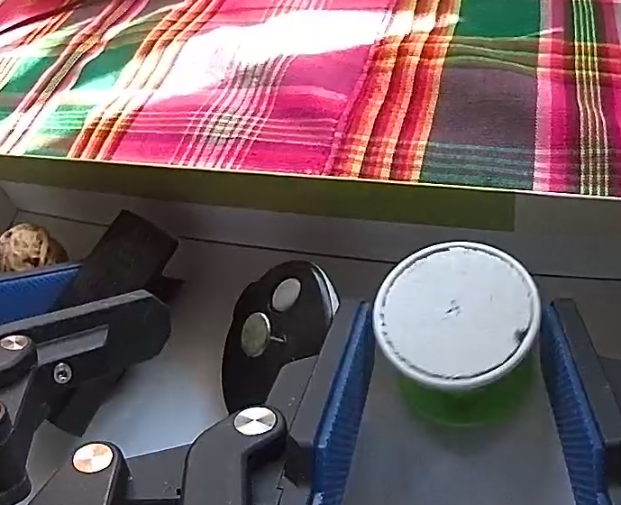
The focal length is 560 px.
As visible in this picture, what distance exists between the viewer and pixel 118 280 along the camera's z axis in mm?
153

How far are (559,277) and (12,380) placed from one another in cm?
13.6

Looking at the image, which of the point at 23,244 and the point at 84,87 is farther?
the point at 84,87

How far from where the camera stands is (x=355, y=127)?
0.194 m

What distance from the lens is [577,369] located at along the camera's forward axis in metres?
0.089

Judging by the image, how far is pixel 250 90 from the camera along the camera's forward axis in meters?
0.223

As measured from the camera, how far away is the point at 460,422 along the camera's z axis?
12.4 centimetres

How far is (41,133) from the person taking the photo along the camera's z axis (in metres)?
0.252

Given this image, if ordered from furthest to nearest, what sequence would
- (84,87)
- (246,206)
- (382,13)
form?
(84,87)
(382,13)
(246,206)

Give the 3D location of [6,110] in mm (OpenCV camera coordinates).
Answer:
(-182, -72, 282)

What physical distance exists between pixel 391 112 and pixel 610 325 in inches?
4.29

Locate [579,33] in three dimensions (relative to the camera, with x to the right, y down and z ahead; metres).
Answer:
(0.108, -0.090, 0.196)

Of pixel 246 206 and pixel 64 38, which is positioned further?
pixel 64 38

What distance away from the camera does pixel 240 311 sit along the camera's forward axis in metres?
0.142

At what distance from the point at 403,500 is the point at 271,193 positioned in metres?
0.083

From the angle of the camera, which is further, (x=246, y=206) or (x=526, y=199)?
(x=246, y=206)

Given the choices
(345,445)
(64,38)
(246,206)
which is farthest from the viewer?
(64,38)

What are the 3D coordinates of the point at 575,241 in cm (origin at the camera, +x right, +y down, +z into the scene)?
(6.3, -0.2, 12.3)

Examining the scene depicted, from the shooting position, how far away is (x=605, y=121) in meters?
0.163

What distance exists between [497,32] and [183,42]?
152 millimetres

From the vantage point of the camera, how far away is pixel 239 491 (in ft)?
0.239

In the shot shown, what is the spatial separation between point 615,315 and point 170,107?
0.190 meters
